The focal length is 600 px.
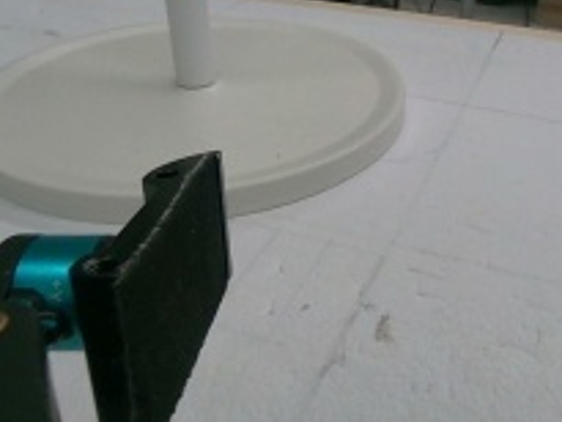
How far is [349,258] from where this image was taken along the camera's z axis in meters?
0.206

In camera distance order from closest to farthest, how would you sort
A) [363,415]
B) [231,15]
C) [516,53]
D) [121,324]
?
[121,324] → [363,415] → [516,53] → [231,15]

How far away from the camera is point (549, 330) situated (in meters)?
0.174

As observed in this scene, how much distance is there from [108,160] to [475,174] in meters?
0.151

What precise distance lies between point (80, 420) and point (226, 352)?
0.130 feet

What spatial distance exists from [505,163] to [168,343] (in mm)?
209

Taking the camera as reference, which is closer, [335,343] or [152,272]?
[152,272]

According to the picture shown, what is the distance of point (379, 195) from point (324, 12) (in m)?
0.251

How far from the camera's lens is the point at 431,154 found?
0.859 feet

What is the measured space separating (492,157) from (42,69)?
0.237m

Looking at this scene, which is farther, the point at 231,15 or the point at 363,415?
the point at 231,15

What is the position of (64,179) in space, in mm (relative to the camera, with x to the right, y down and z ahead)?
(-79, -12, 234)

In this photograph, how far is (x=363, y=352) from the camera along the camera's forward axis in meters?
0.172

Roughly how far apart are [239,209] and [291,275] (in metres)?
0.040

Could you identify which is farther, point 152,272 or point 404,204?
point 404,204

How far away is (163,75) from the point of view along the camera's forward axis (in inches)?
12.52

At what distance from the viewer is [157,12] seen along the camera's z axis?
1.455ft

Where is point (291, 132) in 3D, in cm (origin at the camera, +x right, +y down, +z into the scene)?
(0.5, -3.4, 26.1)

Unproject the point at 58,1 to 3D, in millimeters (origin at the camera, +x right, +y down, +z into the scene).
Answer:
(-169, -162, 471)

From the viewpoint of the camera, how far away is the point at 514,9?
2352 millimetres

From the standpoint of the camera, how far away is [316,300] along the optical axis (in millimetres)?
190

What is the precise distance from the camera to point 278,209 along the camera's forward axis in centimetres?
23.2

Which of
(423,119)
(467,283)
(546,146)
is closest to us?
(467,283)
